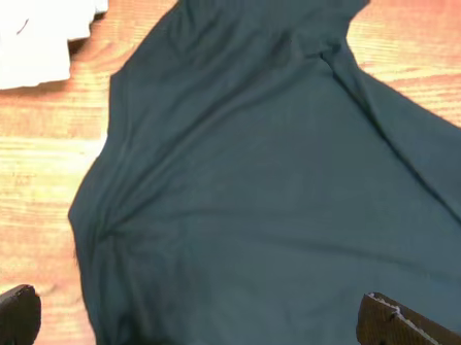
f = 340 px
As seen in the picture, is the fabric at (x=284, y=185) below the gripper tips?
No.
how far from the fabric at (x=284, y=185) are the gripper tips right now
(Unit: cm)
I'd put it at 33.2 centimetres.
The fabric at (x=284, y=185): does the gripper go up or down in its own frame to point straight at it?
It's down in the gripper's frame.
